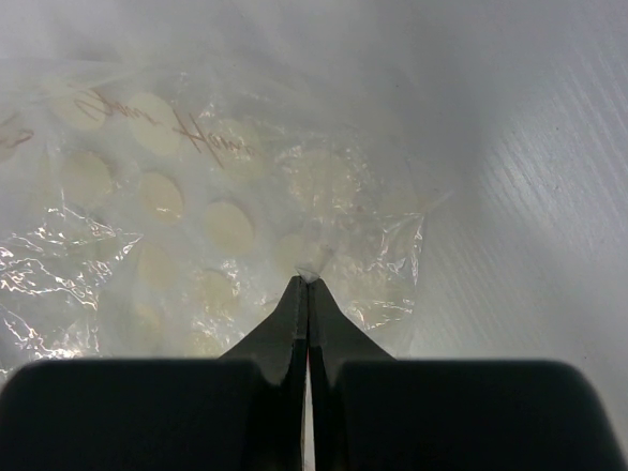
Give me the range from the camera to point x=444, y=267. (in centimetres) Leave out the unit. 18.4
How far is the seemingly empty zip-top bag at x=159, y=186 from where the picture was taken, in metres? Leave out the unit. 0.213
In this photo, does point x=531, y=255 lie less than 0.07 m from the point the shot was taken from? Nope.
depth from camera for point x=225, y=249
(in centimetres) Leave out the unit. 21.2
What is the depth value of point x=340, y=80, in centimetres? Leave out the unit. 17.2
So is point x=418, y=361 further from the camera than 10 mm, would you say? Yep.
